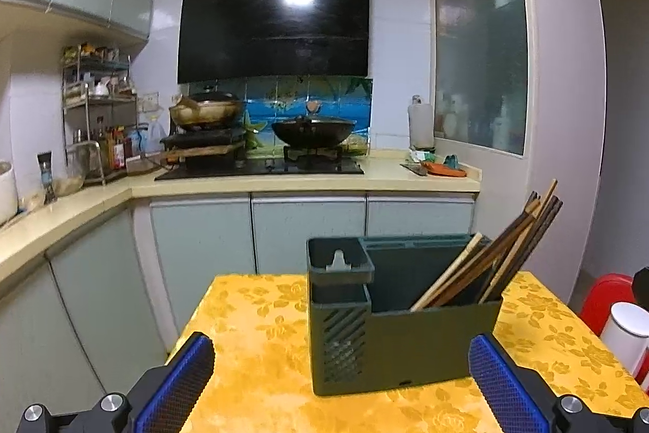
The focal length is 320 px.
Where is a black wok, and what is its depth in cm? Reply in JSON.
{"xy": [303, 131], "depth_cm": 104.7}
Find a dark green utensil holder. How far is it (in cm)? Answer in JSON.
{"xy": [370, 343], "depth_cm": 31.2}
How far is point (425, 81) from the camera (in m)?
1.378
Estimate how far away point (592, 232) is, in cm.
175.5
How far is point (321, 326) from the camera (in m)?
0.296
